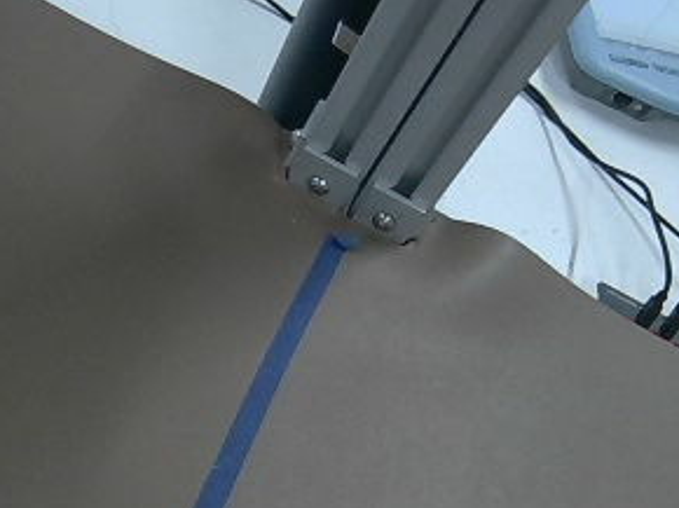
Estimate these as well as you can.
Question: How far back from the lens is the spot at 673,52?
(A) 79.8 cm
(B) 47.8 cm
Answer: (A)

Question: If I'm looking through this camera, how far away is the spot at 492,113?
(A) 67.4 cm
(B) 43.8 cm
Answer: (B)

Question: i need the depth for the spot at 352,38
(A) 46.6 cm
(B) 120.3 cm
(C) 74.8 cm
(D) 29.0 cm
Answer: (A)

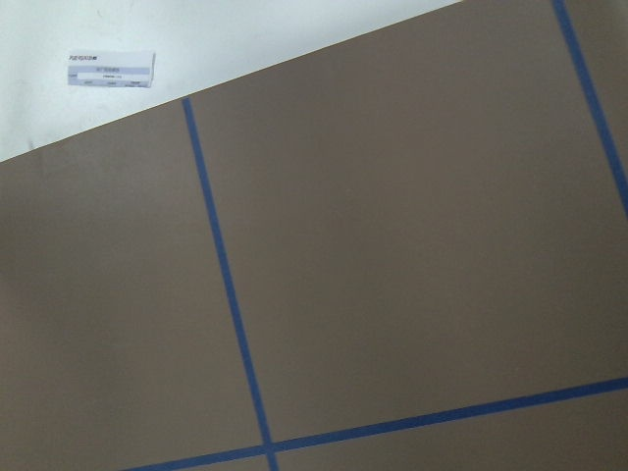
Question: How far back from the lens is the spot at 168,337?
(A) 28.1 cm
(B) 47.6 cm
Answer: (B)

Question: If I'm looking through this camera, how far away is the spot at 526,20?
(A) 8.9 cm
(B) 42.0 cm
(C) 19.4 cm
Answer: (B)

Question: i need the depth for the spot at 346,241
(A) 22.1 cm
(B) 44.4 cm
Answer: (B)

